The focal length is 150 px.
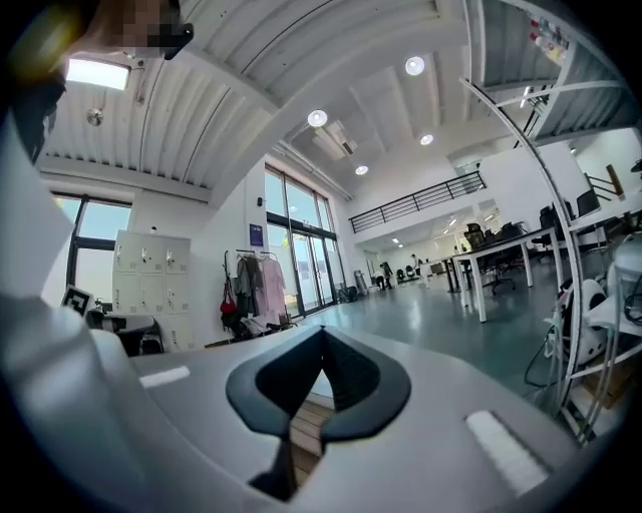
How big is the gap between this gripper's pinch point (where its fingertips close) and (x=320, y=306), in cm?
465.2

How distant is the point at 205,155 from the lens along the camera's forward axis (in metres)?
1.504

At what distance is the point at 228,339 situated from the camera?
1918 millimetres

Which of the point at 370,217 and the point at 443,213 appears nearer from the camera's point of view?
the point at 443,213

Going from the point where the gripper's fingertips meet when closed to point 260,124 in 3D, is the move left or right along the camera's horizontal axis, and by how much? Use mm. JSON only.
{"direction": "left", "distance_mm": 677}

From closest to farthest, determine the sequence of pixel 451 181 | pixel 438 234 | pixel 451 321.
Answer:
pixel 451 321 < pixel 451 181 < pixel 438 234

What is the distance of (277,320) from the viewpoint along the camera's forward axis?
2745mm

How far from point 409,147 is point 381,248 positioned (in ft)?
17.198

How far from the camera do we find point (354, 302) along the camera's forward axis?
193.89 inches

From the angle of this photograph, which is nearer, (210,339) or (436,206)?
(210,339)

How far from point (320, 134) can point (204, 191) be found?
4.054 metres

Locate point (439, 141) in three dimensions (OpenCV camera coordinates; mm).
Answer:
(5288, -5146, 4988)

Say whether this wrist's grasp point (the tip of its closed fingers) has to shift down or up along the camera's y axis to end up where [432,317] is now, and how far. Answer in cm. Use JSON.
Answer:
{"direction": "down", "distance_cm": 87.7}

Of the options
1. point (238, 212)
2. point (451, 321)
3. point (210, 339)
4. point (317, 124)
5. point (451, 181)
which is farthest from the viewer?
point (451, 181)

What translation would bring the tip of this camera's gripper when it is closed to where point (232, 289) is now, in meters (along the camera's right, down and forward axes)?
(-1.372, 0.478, 1.922)

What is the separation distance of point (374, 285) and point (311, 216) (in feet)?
14.327

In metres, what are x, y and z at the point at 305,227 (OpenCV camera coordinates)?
(-0.620, -0.835, 4.840)

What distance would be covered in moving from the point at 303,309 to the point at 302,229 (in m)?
2.390

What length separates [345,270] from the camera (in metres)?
6.258

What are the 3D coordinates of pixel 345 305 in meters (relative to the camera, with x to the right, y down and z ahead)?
(0.681, 1.676, 4.747)

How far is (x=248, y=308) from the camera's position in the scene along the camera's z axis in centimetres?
211.8

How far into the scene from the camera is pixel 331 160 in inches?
222.97

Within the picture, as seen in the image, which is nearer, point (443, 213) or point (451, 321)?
point (451, 321)

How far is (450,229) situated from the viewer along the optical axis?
5898 millimetres

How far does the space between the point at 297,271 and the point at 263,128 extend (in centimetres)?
339.1

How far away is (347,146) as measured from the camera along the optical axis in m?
4.333

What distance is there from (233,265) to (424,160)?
8.162 m
